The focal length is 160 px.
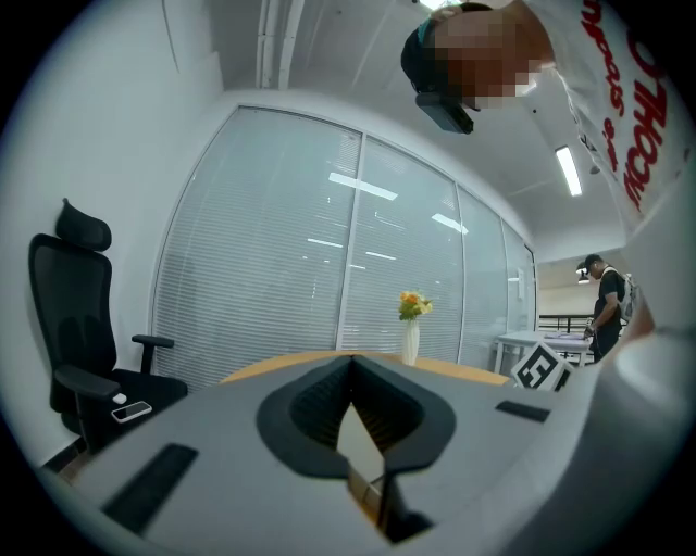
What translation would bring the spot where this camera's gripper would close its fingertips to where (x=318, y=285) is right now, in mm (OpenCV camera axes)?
(-178, -11, 775)

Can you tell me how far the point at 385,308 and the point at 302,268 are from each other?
1.804 feet

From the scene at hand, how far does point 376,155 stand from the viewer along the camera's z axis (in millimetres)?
1124

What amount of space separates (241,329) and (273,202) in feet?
2.35

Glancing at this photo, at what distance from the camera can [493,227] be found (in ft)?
5.36

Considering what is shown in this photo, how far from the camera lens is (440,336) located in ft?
3.71

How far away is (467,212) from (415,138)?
3.134 ft

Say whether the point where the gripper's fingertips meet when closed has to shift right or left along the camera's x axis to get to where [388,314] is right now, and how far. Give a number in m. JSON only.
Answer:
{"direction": "right", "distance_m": 0.240}

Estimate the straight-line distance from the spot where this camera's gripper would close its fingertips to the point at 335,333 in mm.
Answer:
822

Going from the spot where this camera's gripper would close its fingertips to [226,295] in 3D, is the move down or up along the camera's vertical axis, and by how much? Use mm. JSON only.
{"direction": "down", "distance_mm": 42}

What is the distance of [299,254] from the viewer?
2.853 ft

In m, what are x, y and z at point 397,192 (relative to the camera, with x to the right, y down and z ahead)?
(0.365, -0.643, 1.135)

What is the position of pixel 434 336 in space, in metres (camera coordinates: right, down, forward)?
(0.637, 0.441, 1.109)

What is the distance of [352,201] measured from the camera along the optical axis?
3.308 ft

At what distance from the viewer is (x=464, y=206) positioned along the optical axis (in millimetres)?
1436

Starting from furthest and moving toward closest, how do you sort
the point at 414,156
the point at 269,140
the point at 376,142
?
1. the point at 414,156
2. the point at 376,142
3. the point at 269,140

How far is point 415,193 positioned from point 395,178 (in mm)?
212

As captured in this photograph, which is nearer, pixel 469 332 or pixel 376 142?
pixel 376 142

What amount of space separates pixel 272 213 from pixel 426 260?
1.08 metres

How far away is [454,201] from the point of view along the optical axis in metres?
1.37

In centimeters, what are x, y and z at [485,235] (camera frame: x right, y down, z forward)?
(155.4, -48.3, 152.5)

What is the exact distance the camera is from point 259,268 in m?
0.79

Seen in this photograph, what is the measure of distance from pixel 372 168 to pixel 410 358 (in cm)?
125.6

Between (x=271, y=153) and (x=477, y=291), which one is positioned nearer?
(x=271, y=153)

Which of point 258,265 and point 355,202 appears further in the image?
point 355,202

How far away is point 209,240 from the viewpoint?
0.71m

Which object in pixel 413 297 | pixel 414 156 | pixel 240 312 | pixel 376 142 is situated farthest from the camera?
pixel 414 156
